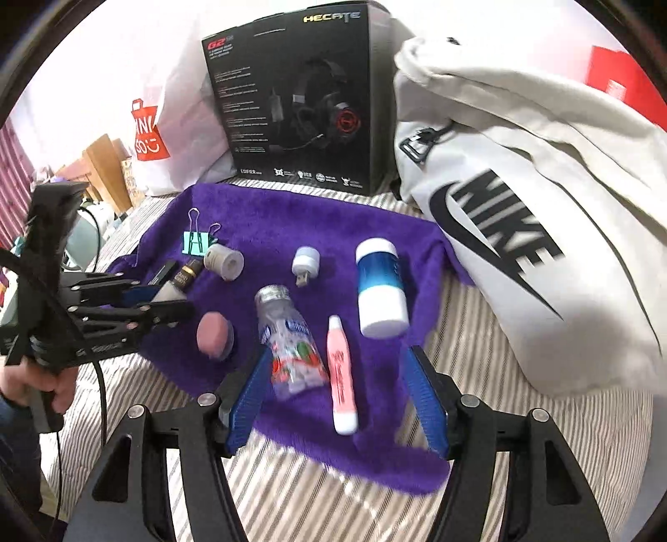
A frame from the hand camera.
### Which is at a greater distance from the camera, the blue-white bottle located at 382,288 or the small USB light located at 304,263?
the small USB light

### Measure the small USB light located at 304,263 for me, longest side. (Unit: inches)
1.4 inches

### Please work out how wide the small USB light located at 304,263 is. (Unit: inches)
1.0 inches

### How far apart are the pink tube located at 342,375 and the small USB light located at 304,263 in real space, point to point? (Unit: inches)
3.9 inches

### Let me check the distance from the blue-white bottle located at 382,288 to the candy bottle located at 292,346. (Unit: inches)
2.9 inches

